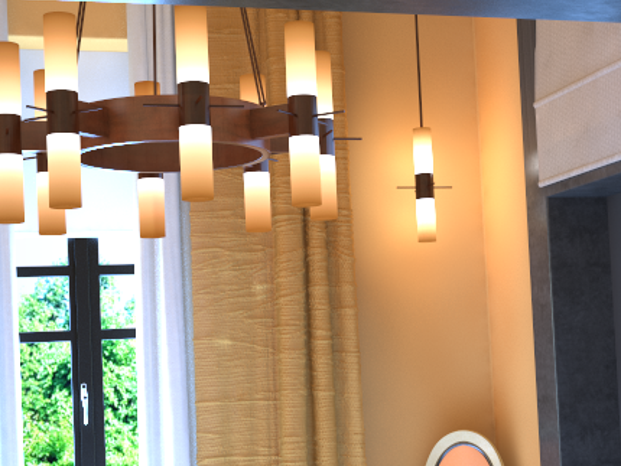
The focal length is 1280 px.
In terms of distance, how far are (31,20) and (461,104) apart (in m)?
2.05

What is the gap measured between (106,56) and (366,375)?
193 centimetres

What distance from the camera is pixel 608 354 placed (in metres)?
5.45

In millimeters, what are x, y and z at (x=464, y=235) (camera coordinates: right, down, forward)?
(751, 14, 6217)

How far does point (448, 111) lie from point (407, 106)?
0.68ft

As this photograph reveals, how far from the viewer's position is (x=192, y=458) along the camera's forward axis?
5.72 metres

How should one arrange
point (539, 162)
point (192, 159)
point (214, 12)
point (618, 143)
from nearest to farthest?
1. point (192, 159)
2. point (618, 143)
3. point (539, 162)
4. point (214, 12)

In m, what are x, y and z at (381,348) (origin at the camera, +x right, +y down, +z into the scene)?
(0.34, 0.55, 6.05)

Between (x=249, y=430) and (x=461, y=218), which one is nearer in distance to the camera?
(x=249, y=430)

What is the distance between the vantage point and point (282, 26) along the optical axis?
19.3 ft

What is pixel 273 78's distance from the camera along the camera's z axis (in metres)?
5.85

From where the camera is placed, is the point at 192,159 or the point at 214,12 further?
the point at 214,12

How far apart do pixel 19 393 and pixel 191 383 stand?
738mm

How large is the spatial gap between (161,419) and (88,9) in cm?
187

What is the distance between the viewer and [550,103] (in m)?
5.37

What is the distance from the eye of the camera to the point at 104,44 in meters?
5.98

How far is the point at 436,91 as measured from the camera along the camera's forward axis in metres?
6.26

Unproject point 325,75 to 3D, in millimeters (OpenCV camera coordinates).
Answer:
(50, -498, 4090)

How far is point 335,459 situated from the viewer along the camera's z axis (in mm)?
5718

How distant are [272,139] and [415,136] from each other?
203cm

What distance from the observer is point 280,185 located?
579cm

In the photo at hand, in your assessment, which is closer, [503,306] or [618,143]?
[618,143]

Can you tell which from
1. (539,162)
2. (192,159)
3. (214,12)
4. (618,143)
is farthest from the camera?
(214,12)
